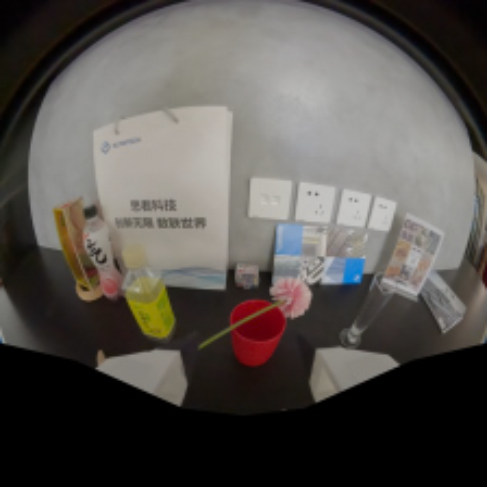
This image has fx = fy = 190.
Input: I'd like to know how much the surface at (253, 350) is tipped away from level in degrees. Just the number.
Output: 84
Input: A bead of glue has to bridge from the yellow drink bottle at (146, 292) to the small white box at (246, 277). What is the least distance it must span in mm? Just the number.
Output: 163
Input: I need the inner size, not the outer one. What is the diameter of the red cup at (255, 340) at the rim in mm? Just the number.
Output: 69
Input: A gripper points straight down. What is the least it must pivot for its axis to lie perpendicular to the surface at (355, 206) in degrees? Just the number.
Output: 88
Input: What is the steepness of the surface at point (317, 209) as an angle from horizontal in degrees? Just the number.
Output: 88
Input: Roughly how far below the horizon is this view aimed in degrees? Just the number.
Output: 28
